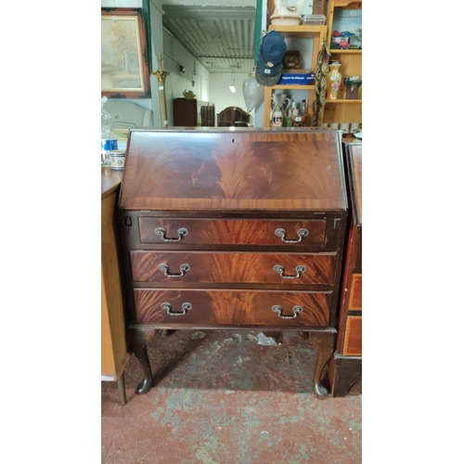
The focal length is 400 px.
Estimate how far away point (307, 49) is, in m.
2.262
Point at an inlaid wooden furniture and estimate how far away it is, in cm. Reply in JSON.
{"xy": [233, 232], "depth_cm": 121.4}
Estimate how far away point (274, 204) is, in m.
1.189
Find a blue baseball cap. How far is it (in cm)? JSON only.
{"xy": [270, 58], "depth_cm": 202.9}
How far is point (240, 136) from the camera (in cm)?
123.0
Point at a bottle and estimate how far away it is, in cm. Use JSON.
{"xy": [107, 135], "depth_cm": 168.7}
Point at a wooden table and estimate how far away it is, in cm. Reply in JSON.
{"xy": [112, 286], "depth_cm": 121.8}
